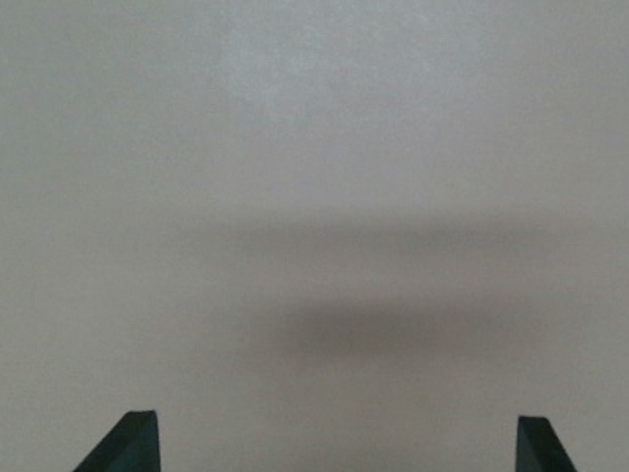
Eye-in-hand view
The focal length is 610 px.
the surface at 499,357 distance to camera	523 mm
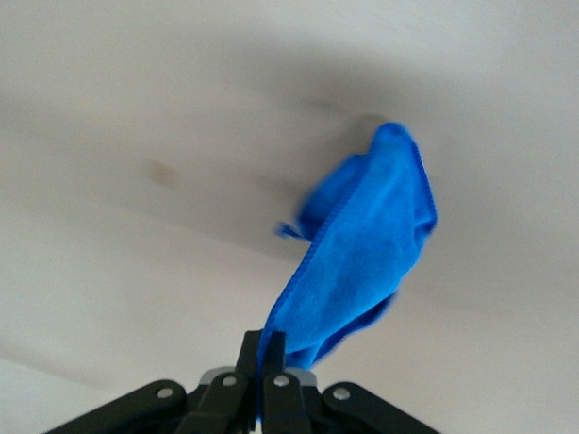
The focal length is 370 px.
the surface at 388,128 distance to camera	309 mm
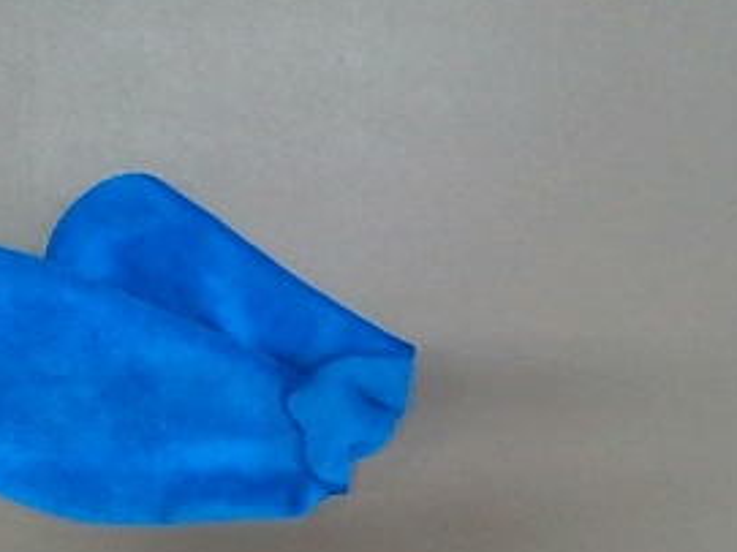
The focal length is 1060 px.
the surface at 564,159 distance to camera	532 mm
